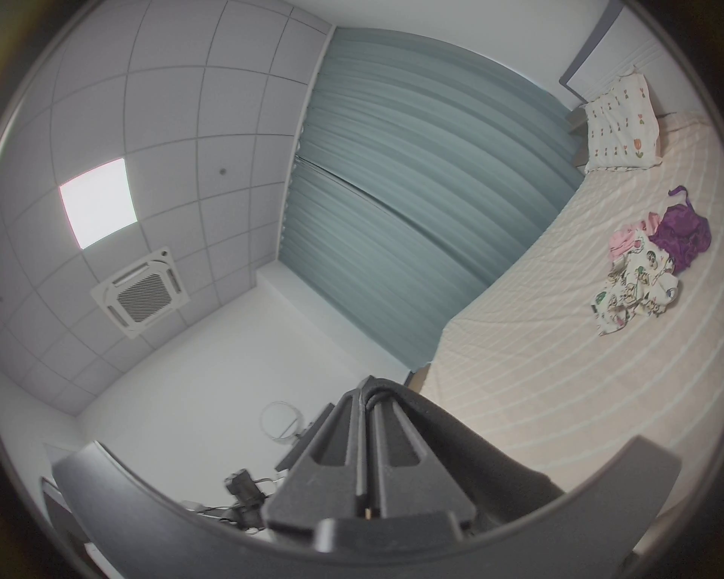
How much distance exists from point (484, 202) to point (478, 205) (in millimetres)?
55

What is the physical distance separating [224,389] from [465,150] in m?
3.590

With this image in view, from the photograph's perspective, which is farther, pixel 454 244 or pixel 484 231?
pixel 454 244

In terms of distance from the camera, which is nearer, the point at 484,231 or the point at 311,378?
the point at 484,231

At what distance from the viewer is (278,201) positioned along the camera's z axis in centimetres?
239.2

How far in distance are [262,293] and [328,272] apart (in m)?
1.293

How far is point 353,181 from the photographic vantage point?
1862mm

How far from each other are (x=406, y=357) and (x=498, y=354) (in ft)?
6.892

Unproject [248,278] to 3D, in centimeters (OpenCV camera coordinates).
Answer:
(-182.9, -18.5, 289.0)

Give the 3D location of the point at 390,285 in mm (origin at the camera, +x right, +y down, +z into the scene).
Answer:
(343, -46, 2268)

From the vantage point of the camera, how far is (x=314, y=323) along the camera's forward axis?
2.745m

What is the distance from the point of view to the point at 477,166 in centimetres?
123.3

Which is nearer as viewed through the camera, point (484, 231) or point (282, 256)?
point (484, 231)

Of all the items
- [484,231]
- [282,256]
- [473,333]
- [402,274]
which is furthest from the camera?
[282,256]

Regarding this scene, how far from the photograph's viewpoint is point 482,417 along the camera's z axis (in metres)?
0.562

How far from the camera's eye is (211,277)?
2219 mm

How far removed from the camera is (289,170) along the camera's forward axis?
215.4cm

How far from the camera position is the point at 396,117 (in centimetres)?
133.8

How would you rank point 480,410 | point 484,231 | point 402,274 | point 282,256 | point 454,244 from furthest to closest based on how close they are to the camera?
point 282,256
point 402,274
point 454,244
point 484,231
point 480,410

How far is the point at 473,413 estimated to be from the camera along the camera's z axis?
622mm

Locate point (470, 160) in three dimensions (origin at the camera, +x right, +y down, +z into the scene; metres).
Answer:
(0.853, -1.019, 1.239)

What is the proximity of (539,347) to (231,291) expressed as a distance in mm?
3449

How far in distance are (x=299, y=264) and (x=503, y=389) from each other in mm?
2934
